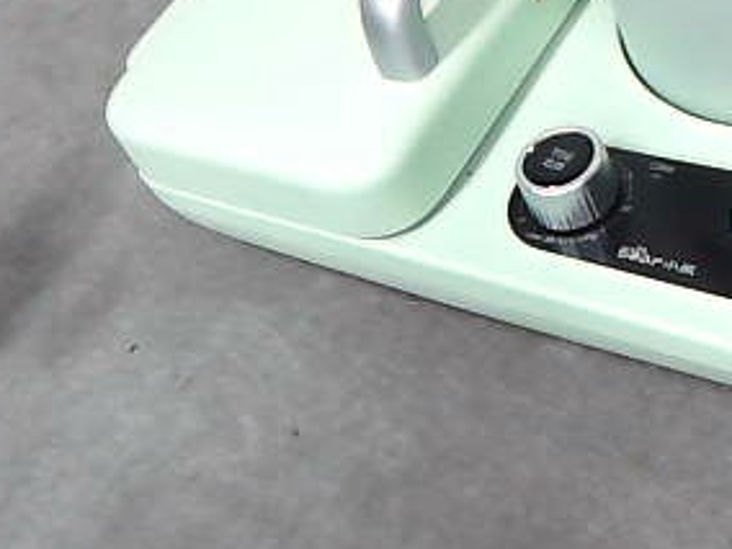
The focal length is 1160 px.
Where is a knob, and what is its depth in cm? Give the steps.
Location: (565, 173)
Edges: (527, 200), (610, 159)
Size in the image = sqrt((610 - 527)^2 + (200 - 159)^2) = 93 px
Real size ≈ 3.2 cm
Depth = focal length * real size / size in the image = 1160 * 3.2 / 93 = 39.9 cm
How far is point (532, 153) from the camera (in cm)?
41.9
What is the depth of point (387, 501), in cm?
44.4
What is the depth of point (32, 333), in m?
0.561
